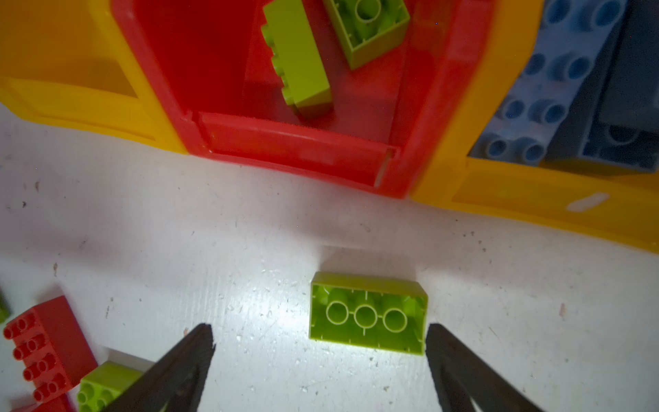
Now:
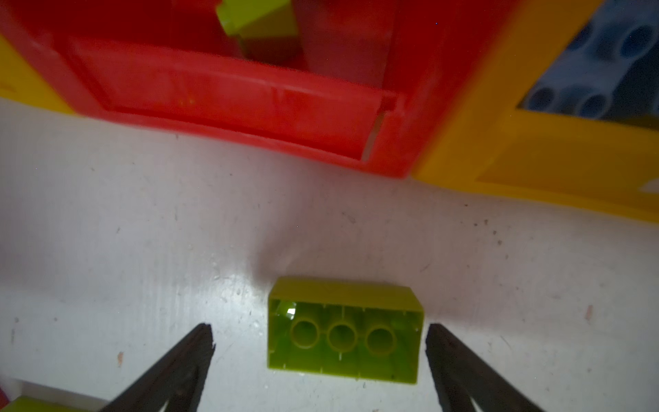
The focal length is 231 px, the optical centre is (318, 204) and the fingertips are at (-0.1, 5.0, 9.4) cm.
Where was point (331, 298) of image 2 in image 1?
[357, 285]
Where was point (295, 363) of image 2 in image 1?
[329, 335]
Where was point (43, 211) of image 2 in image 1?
[140, 217]
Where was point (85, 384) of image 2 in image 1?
[156, 353]
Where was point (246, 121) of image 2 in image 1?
[296, 160]
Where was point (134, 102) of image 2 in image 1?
[228, 148]
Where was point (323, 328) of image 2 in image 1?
[351, 308]
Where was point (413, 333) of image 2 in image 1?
[420, 314]
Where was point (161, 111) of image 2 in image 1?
[242, 153]
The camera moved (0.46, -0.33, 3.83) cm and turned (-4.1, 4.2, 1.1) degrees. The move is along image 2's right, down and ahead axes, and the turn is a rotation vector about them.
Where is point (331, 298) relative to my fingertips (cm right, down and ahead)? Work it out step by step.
Match in image 1: (357, 285)
Lens distortion: small
Without the rotation = (357, 285) rotated by (4.1, -4.2, -1.1) degrees = (340, 266)
Shift in y = 266 - 298 = -32 px
Pixels from centre = 266 - 204 = 62 px
Depth = (focal length × move down - pixels from centre × move ahead) / shift = (231 × (-0.33) - 62 × 3.83) / (-32) = (-76.23 - 237.46) / (-32) = -313.69 / (-32) = 9.8 cm
Right of the camera ≈ 0.6 cm
Down from the camera ≈ 3.7 cm
From the fingertips = (right, down, depth) - fingertips = (0.6, 3.7, 9.8) - (-0.1, 5.0, 9.4) = (0.7, -1.3, 0.4) cm
Is that point where the fingertips would close? maybe
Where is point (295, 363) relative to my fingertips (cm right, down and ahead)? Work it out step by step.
Match in image 1: (329, 335)
Lens distortion: small
Without the rotation = (329, 335) rotated by (4.1, -4.2, -1.1) degrees = (314, 314)
Shift in y = 314 - 363 = -49 px
Pixels from centre = 314 - 204 = 110 px
Depth = (focal length × move down - pixels from centre × move ahead) / shift = (231 × (-0.33) - 110 × 3.83) / (-49) = (-76.23 - 421.3) / (-49) = -497.53 / (-49) = 10.2 cm
Right of the camera ≈ -1.0 cm
Down from the camera ≈ 6.6 cm
From the fingertips = (right, down, depth) - fingertips = (-1.0, 6.6, 10.2) - (-0.1, 5.0, 9.4) = (-0.9, 1.6, 0.8) cm
Is that point where the fingertips would close? maybe
